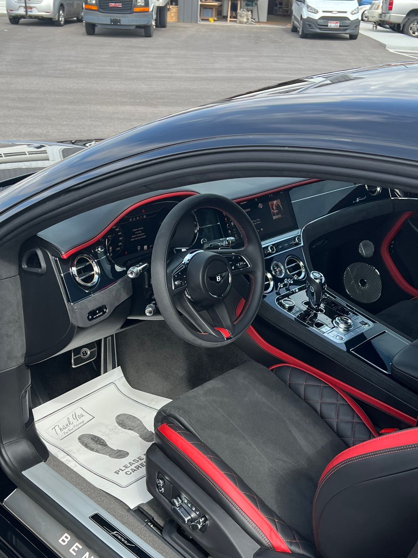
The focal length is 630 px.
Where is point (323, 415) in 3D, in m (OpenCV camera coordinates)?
(0.43, 0.51, 2.34)

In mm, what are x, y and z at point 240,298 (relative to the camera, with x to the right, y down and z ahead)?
(121, 77, 2485)

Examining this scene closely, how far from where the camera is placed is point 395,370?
8.40ft

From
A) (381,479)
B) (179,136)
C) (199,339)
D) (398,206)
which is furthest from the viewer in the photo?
(398,206)

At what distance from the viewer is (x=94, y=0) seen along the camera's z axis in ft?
58.7

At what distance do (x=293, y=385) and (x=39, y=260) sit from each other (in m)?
1.07

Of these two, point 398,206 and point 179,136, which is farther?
point 398,206

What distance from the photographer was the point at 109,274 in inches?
96.5

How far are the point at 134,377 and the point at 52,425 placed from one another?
500mm

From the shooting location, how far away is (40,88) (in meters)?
10.7

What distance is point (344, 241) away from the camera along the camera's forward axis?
11.1ft

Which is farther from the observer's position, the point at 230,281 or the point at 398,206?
the point at 398,206

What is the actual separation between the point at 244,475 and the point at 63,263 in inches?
38.0

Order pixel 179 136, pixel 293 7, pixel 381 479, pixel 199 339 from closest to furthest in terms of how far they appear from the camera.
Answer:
pixel 381 479 < pixel 179 136 < pixel 199 339 < pixel 293 7

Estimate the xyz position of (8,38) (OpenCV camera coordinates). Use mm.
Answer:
(-5374, -6411, 17352)

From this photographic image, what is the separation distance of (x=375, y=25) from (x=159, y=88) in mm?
18699

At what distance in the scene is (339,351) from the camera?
2.72 metres

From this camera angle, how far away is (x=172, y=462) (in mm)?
2026

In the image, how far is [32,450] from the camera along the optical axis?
221 centimetres

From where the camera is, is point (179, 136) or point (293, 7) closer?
point (179, 136)

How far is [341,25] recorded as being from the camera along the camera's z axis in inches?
753

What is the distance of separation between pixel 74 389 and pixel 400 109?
195 cm

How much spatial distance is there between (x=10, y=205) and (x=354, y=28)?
19.2 meters
